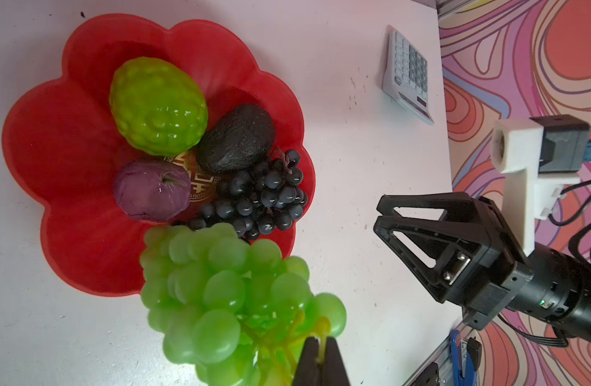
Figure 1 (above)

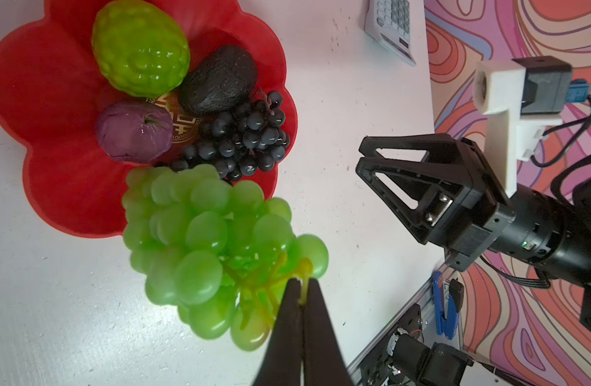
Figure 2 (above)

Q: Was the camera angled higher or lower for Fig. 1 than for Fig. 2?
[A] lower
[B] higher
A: B
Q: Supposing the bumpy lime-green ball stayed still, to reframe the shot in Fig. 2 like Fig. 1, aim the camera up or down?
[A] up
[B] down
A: A
